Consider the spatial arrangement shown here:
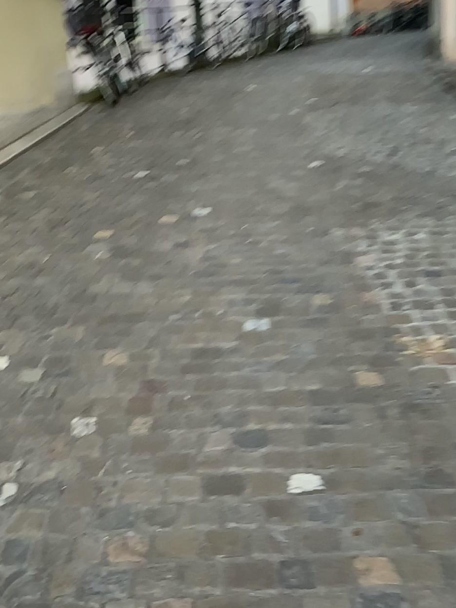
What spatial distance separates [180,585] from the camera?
175cm

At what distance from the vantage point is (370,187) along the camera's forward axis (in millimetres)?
4595

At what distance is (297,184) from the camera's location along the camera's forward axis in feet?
15.5

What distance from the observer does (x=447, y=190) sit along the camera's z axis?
4453 millimetres

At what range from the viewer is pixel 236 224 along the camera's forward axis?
4.05 m

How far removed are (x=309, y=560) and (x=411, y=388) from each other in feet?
2.69

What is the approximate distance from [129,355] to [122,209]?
5.85 ft

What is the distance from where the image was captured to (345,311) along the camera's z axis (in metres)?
2.99

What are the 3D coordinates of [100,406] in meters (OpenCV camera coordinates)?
(-0.40, 0.32, 2.44)

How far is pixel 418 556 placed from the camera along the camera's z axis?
1798mm

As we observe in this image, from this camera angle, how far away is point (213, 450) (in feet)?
7.24

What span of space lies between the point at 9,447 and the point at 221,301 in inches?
45.4

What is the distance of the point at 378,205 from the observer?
13.9 feet

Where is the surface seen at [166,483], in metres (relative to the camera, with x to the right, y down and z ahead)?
(-0.16, 0.46, 2.07)

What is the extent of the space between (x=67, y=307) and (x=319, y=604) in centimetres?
180

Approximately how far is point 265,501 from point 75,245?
7.15 ft

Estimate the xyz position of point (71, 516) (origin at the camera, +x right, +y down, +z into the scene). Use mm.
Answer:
(-388, 522, 1966)
